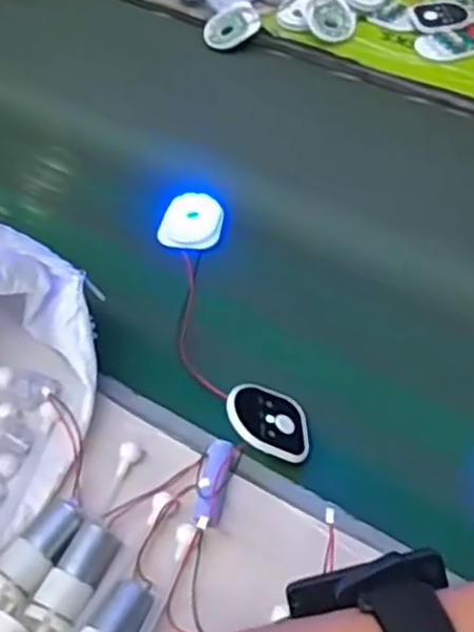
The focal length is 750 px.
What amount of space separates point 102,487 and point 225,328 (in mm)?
158

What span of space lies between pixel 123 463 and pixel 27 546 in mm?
72

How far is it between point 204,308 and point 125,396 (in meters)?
0.10

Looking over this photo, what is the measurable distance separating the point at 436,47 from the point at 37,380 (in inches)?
20.13

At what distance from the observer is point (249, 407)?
1.513ft

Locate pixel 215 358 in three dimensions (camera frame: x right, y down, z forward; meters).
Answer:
(-0.015, 0.031, 0.536)

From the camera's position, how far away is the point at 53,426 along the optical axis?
485 millimetres

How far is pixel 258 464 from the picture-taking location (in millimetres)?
446

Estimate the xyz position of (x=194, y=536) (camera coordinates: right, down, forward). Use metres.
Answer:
(-0.023, 0.126, 0.425)

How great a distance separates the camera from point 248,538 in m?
0.43

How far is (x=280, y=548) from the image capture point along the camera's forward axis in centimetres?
42.3

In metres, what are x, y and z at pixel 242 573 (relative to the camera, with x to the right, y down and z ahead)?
(0.003, 0.145, 0.418)

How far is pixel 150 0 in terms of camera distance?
86.2cm

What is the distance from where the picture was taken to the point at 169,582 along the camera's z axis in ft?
1.37

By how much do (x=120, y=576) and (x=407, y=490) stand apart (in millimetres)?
196

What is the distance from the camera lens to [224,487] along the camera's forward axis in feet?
1.44

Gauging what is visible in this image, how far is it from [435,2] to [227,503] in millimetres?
604

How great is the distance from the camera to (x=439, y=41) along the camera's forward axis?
74.0 centimetres
